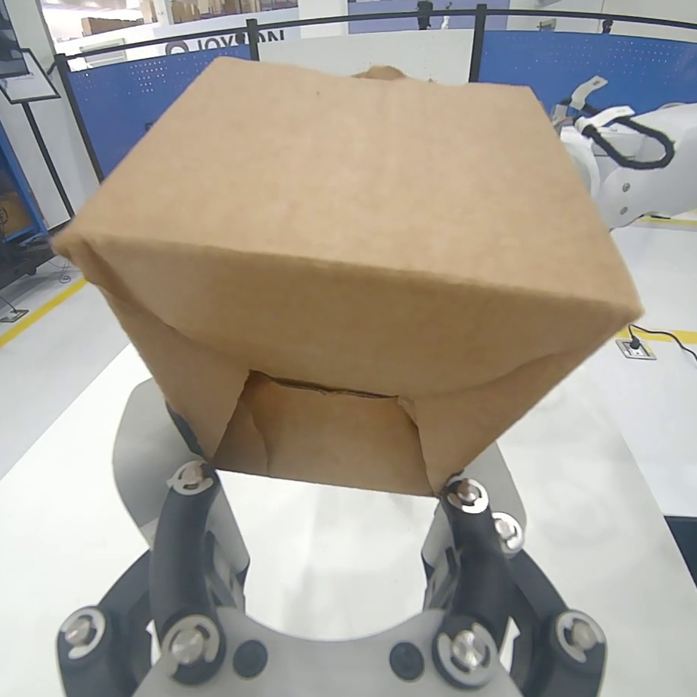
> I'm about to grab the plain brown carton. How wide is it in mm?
107 millimeters
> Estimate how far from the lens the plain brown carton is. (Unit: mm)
48 millimeters
